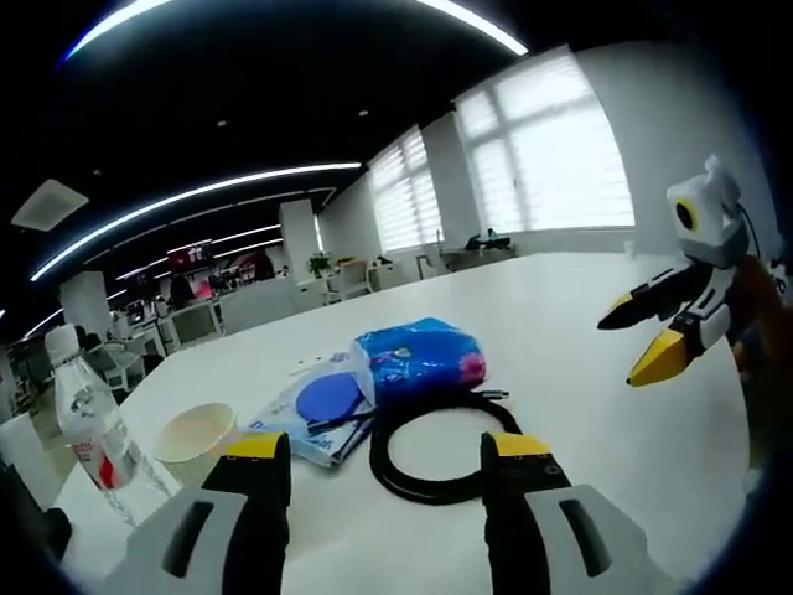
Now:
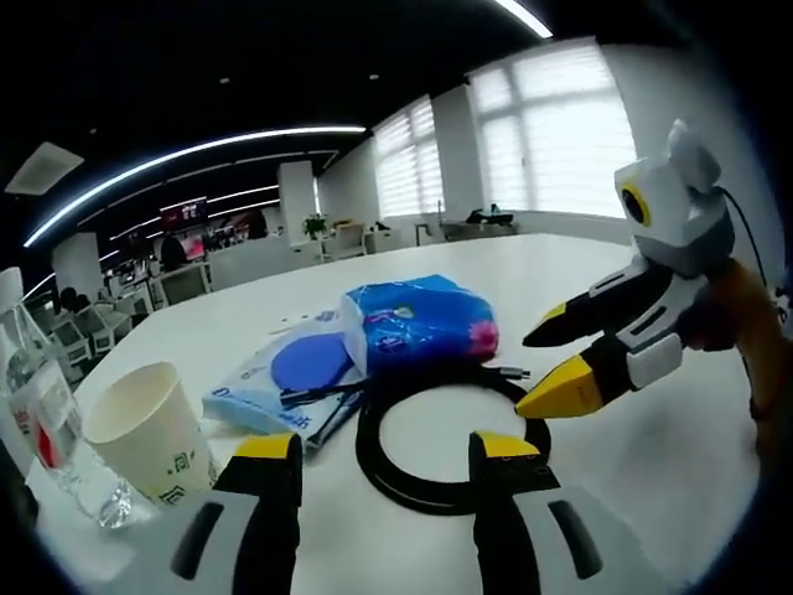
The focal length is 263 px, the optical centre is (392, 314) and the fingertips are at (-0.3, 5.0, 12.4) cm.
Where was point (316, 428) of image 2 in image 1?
[337, 448]
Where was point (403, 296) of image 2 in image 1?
[401, 340]
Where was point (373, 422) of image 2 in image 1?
[383, 441]
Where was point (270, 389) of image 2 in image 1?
[298, 421]
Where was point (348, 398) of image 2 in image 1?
[362, 424]
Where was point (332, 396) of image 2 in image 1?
[349, 423]
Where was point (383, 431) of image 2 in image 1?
[392, 448]
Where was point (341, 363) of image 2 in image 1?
[354, 397]
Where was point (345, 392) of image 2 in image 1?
[359, 419]
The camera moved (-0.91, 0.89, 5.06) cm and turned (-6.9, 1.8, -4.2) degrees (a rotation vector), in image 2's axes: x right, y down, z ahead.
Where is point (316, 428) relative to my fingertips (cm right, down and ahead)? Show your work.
In image 1: (337, 448)
Lens distortion: too large to triangulate
Estimated depth ≈ 15.6 cm
Right of the camera ≈ -5.0 cm
Down from the camera ≈ 7.4 cm
Offset = (right, down, depth) − fingertips = (-5.0, 7.4, 15.6) − (-0.3, 5.0, 12.4) = (-4.7, 2.4, 3.2) cm
Between the fingers? no
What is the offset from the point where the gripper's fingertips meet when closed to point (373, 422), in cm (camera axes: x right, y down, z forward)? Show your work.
In image 1: (383, 441)
Lens distortion: too large to triangulate
Estimated depth ≈ 16.9 cm
Right of the camera ≈ -1.3 cm
Down from the camera ≈ 7.3 cm
Offset = (right, down, depth) − fingertips = (-1.3, 7.3, 16.9) − (-0.3, 5.0, 12.4) = (-1.0, 2.3, 4.5) cm
Between the fingers? no
